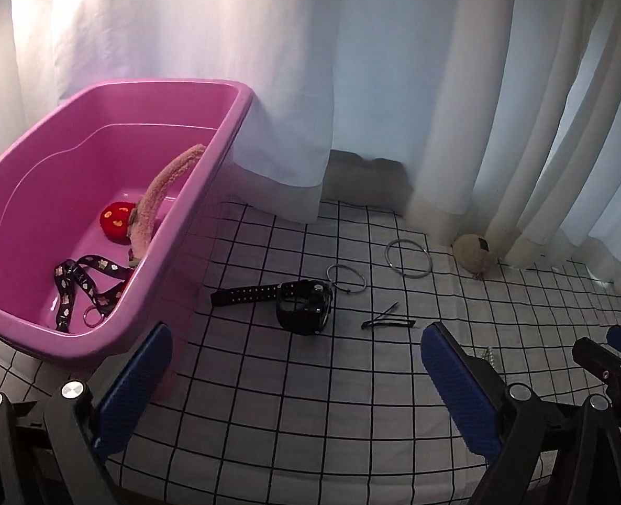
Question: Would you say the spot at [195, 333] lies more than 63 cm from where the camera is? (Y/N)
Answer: N

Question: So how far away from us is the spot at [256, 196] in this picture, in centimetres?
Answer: 45.8 cm

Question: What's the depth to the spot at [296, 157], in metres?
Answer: 0.390 m

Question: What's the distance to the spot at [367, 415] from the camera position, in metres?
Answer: 0.299 m

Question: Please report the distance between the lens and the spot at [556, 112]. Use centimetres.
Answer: 27.6 cm

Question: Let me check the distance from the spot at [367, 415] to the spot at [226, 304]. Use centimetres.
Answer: 19.9 cm

